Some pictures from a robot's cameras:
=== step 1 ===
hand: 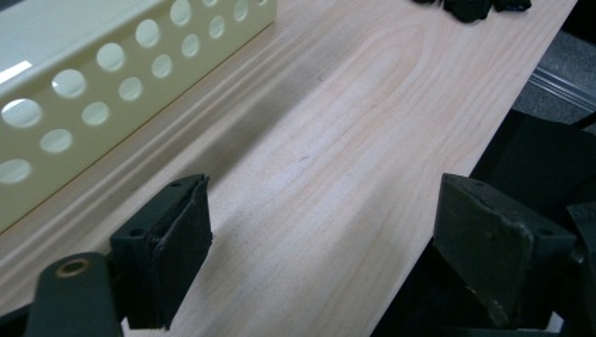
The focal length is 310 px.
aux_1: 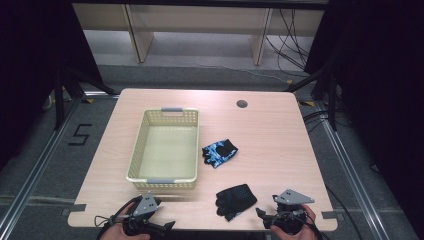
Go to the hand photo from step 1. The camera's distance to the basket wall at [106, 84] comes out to 10.2 centimeters.
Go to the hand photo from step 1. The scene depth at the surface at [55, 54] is 8.4 centimeters.
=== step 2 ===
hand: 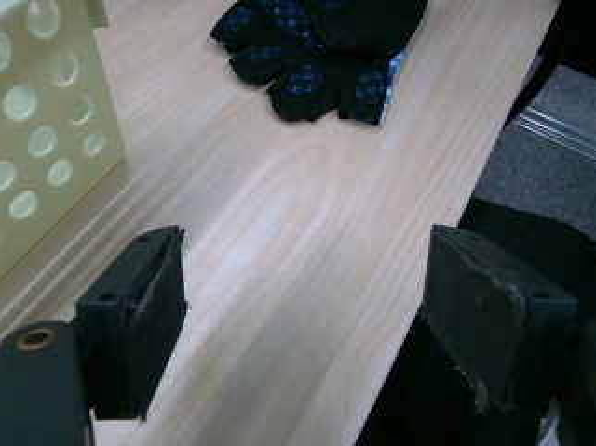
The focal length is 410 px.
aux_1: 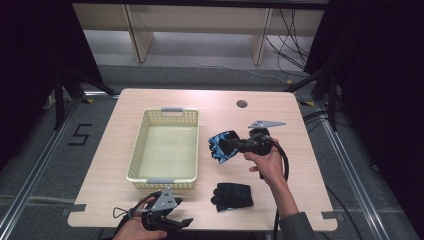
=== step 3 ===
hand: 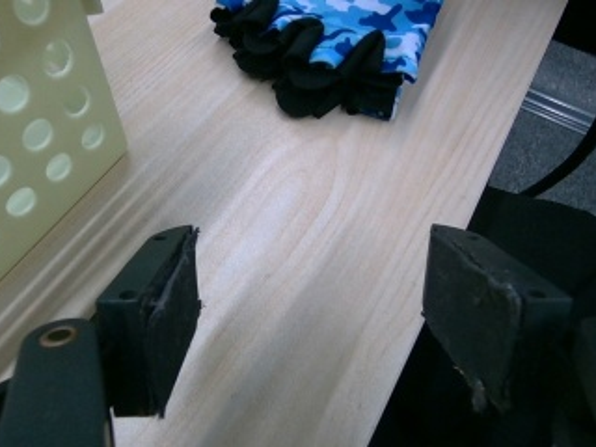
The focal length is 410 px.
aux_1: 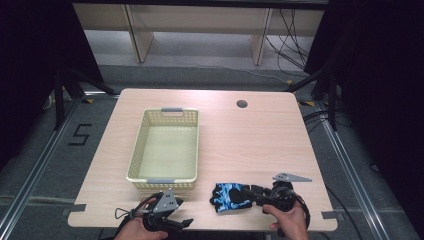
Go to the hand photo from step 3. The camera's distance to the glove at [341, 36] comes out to 17.2 centimeters.
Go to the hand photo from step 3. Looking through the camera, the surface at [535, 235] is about 28.6 centimeters away.
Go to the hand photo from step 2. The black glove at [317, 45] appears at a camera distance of 19.6 centimeters.
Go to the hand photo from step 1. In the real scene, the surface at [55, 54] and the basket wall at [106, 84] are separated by 1.9 centimeters, point to point.
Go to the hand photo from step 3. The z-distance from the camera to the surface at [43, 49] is 9.6 centimeters.
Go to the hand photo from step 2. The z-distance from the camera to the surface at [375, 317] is 14.1 centimeters.
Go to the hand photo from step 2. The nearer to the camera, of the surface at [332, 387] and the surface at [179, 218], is the surface at [332, 387].
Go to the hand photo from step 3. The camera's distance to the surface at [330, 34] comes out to 17.2 centimeters.
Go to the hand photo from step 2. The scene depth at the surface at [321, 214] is 15.8 centimeters.
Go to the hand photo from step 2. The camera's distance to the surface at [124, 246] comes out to 14.0 centimeters.
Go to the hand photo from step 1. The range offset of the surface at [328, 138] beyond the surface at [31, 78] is 5.3 centimeters.
